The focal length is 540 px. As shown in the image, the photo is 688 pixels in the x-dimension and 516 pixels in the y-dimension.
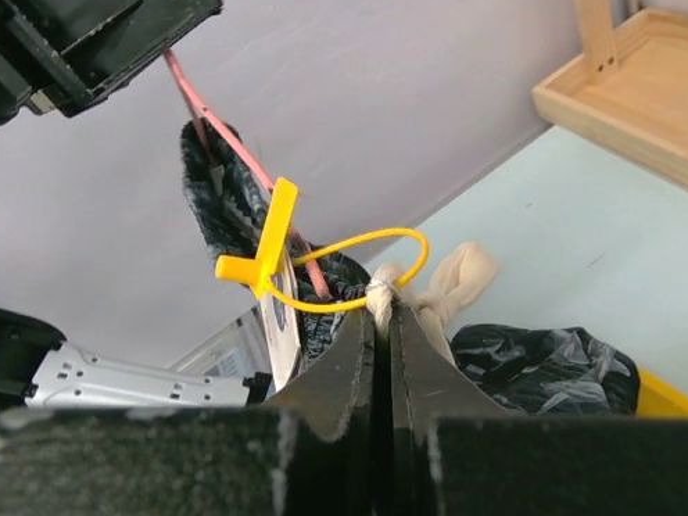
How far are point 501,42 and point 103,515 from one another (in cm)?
85.3

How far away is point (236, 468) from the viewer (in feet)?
0.11

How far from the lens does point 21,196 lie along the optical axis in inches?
25.81

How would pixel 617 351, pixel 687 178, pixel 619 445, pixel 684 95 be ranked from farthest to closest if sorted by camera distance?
pixel 684 95, pixel 687 178, pixel 617 351, pixel 619 445

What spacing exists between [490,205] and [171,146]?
0.43 meters

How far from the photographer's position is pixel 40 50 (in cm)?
27.0

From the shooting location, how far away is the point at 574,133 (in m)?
0.78

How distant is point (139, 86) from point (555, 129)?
583 millimetres

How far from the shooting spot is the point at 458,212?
789 millimetres

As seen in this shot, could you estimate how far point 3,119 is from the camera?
0.30m

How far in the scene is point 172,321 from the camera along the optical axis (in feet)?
2.71

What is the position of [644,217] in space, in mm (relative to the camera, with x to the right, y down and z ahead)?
(365, -50, 628)

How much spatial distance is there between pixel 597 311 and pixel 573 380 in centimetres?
13.2

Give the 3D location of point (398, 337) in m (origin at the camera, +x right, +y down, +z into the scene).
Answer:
(0.012, 0.017, 0.114)

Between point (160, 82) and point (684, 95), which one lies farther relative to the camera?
point (684, 95)

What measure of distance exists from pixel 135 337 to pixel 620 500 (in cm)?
85.7

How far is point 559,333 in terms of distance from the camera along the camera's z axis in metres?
0.55

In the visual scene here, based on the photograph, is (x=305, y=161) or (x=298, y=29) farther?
(x=305, y=161)

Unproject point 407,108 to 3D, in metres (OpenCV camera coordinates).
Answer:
(0.092, -0.216, 0.781)

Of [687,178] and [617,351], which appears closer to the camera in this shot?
[617,351]

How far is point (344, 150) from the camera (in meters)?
0.78

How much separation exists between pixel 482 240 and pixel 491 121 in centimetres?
22.9

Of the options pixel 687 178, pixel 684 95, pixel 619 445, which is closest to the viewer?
pixel 619 445
